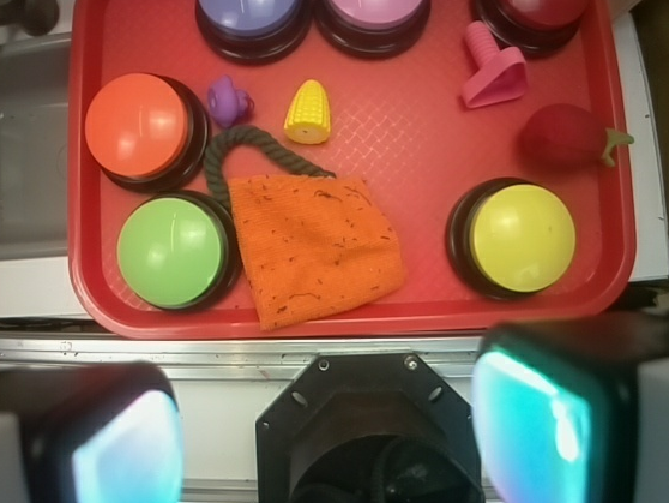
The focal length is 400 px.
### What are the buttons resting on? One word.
Tray

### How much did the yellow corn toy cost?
I can't tell its price from the photo.

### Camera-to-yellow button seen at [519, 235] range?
10.1 inches.

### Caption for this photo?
Colorful buttons and toys on a tray

